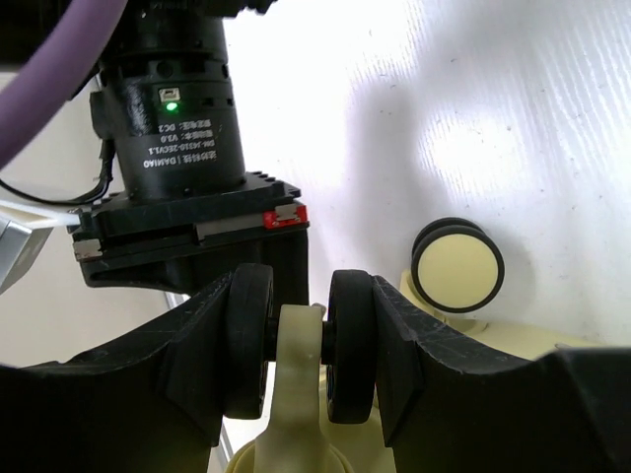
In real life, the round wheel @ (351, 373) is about 1.9 inches long.
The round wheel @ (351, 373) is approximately 0.5 inches in width.
